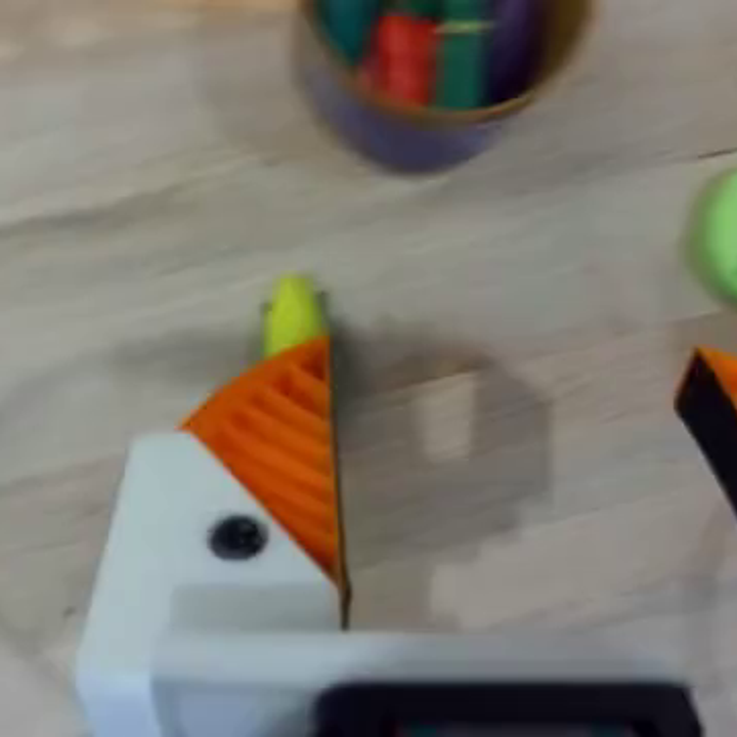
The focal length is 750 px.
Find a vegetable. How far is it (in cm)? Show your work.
Position in the image: (293, 318)
Endpoints: (263, 316), (326, 316)
Size in pixels = 326 - 263 = 63 px
Real size ~ 3.5 cm
Depth = focal length * real size / size in pixels = 750 * 3.5 / 63 = 41.7 cm
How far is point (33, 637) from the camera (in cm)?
38.8
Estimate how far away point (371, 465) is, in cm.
41.4
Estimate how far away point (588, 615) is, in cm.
40.9
